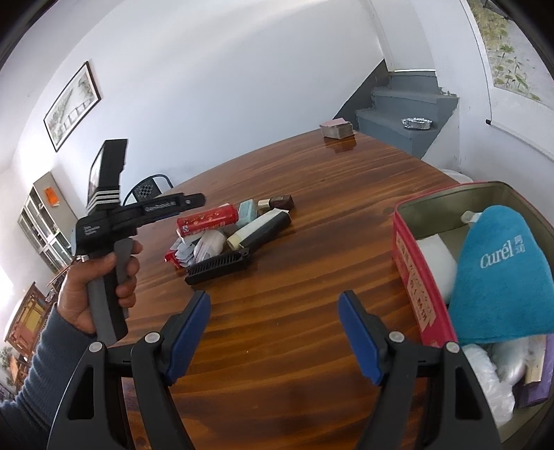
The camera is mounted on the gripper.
Which is closer to where the photo was taken from, point (289, 61) or point (220, 335)? Tell me briefly.
The closer one is point (220, 335).

What's the z-distance of point (434, 229) from the camera? (in centimetres) Tell me briefly.
19.6 cm.

How much farther off is point (253, 110) than point (241, 290)? (in centimetres) Tell me briefly.
Around 143.1 cm deeper.

